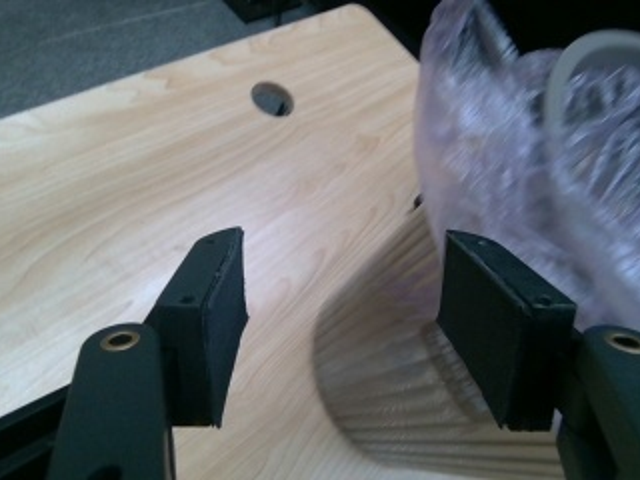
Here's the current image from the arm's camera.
Q1. checking depth order, the point at <69, 57> or the point at <77, 129> nearer the camera?
A1. the point at <77, 129>

Q2. depth check: the point at <173, 213> beyond the point at <377, 77>?
A2. no

Q3. How far into the scene is the point at <303, 149>, counting from the camera in inches?
A3. 18.0 inches

Q4. How much distance separates the camera from the point at <145, 213> in inches?
A4. 14.1 inches

Q5. camera to the point at <75, 189> distance pls
Report lengths in inches.
A5. 13.5 inches

Q6. How far do you reckon the point at <377, 77> is from the point at <75, 189> in inches?
A6. 15.2 inches

